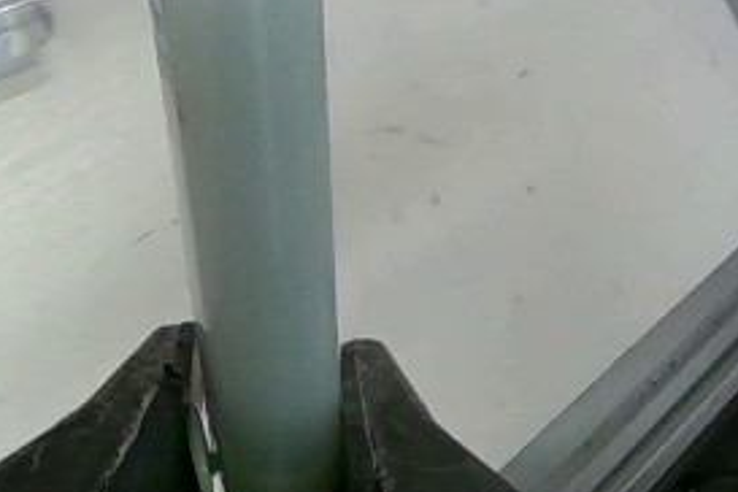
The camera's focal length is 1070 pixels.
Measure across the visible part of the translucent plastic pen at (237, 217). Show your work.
Real size: about 1.5 cm
Edge pixels: (182, 221), (330, 211)
Size in the image = sqrt((330 - 182)^2 + (221 - 211)^2) = 148 px
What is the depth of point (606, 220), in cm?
49.2
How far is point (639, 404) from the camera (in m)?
0.481
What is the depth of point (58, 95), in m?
0.385
